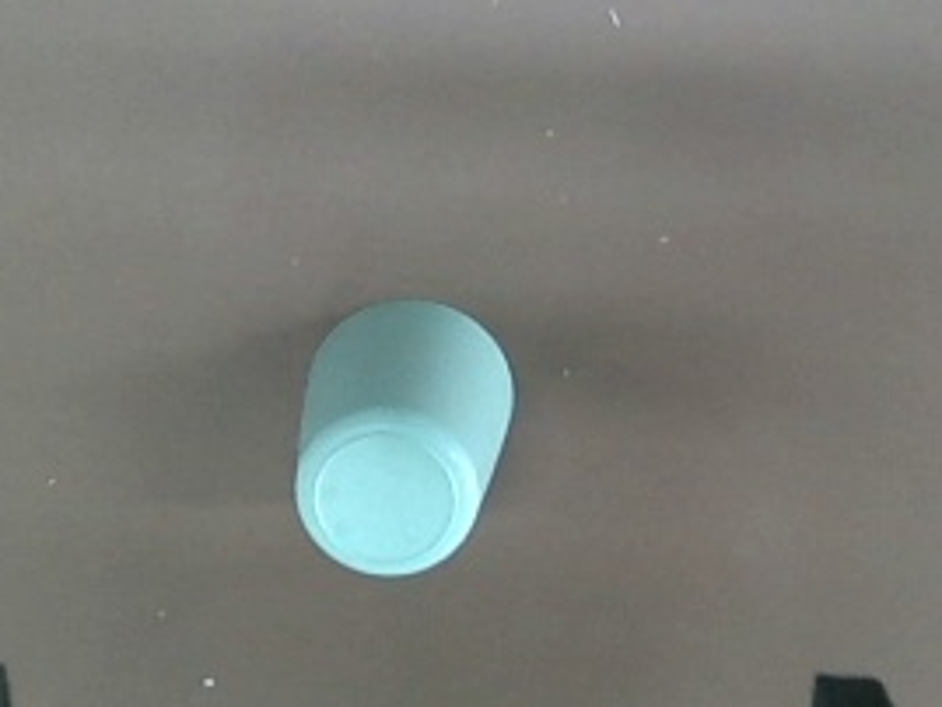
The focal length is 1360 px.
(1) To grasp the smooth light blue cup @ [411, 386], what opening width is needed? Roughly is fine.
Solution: 6 cm.
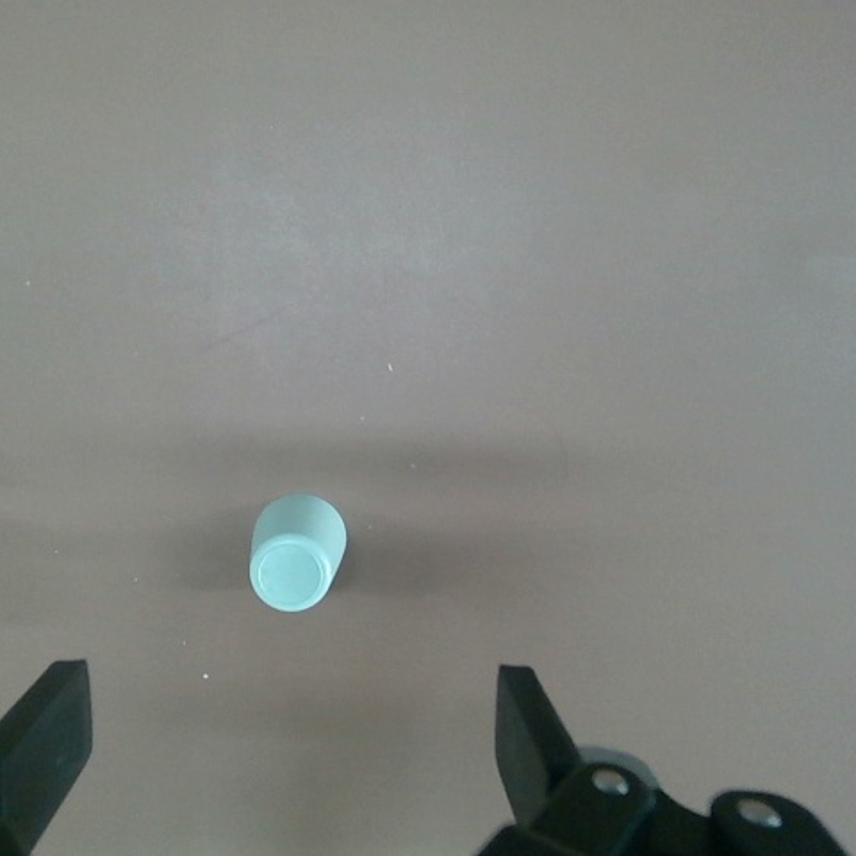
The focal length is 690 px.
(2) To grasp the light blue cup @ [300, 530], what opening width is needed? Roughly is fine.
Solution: 6 cm.
